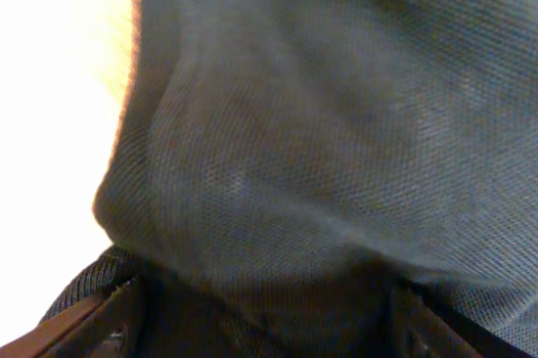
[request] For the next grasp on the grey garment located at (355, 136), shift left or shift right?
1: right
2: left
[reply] 1
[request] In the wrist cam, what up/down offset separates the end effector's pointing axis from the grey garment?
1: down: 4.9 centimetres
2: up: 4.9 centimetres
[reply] 2
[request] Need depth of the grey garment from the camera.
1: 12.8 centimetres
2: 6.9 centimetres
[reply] 2
